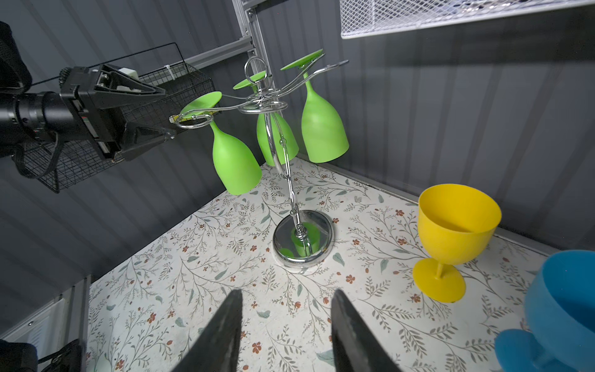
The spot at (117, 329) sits 45 centimetres from the camera.
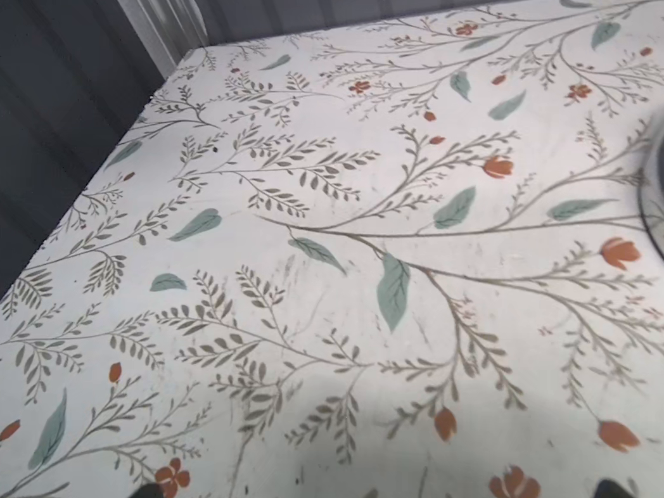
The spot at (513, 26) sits 30 centimetres from the camera.
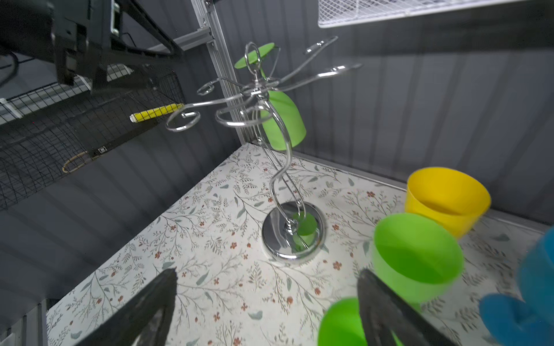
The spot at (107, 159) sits 51 centimetres from the camera.
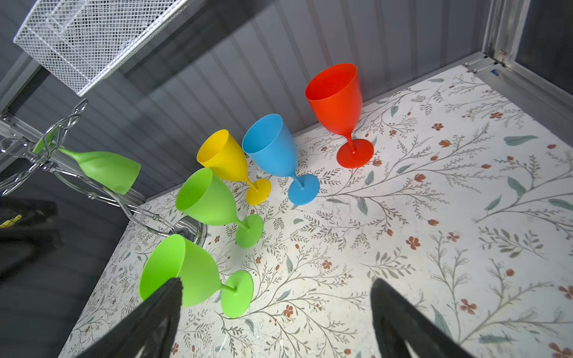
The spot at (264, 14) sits 40 centimetres from the camera.
